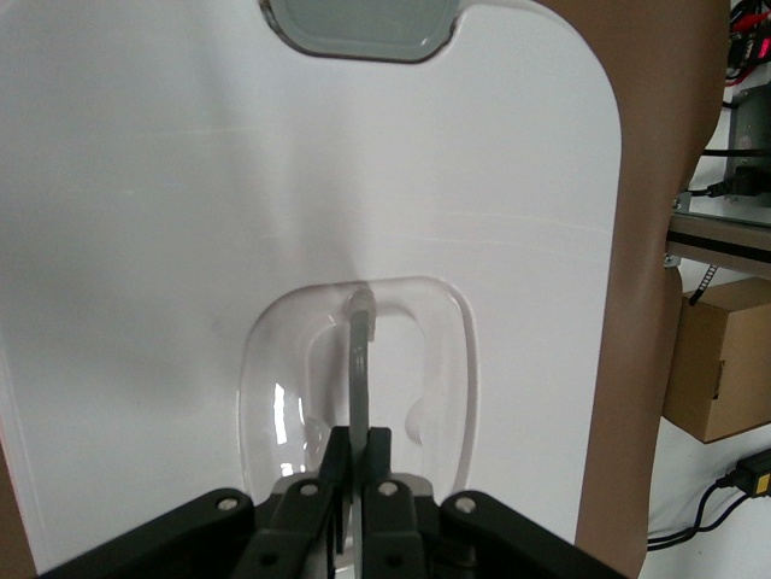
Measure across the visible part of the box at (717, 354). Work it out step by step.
Physical span ~ 18.1 cm
Edge pixels: (717, 286), (717, 439)
Span in the image = 439 - 286 = 153 px
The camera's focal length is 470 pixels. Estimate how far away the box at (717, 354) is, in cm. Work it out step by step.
Depth = focal length * physical span / span in the image = 470 * 18.1 / 153 = 55.6 cm
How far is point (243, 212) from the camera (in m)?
0.163
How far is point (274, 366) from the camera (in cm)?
18.1
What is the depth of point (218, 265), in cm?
16.6
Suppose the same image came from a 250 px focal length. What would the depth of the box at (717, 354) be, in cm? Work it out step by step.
Depth = focal length * physical span / span in the image = 250 * 18.1 / 153 = 29.6 cm
